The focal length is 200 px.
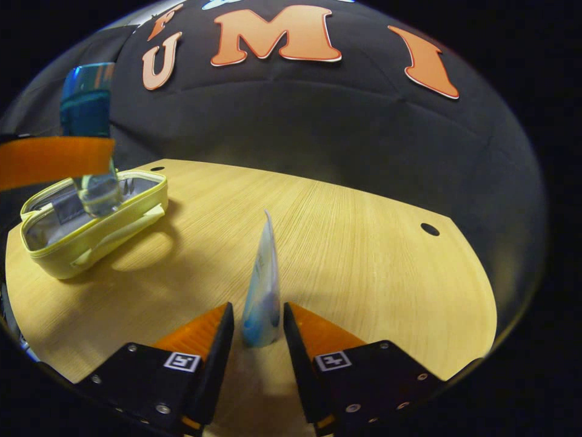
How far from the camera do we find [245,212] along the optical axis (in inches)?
14.40

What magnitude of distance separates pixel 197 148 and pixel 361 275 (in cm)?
68.1

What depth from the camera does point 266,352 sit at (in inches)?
5.48

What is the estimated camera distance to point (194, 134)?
0.596 m

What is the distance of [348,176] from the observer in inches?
22.58

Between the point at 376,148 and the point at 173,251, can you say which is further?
the point at 376,148

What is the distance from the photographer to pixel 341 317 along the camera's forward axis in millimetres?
190

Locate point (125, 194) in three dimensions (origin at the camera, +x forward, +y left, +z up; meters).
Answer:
(0.339, 0.369, 0.076)

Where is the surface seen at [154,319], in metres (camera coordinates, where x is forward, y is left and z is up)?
(0.143, 0.134, -0.116)

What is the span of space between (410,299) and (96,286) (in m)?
0.427

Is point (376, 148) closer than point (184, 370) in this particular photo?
No

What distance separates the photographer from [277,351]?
142 millimetres

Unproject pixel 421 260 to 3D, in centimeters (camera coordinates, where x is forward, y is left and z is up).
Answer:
(29.8, -24.0, -7.5)

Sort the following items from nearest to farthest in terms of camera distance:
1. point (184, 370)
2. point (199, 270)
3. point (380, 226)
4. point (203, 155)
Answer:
point (184, 370) → point (199, 270) → point (380, 226) → point (203, 155)

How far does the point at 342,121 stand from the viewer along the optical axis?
472 mm

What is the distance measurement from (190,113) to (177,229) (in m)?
0.534

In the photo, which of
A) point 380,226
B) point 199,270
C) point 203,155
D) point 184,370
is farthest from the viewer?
point 203,155

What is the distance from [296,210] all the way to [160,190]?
0.250 metres

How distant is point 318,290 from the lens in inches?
8.75

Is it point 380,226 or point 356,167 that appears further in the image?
point 356,167

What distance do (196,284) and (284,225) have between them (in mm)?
184

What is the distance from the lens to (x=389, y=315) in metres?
0.195
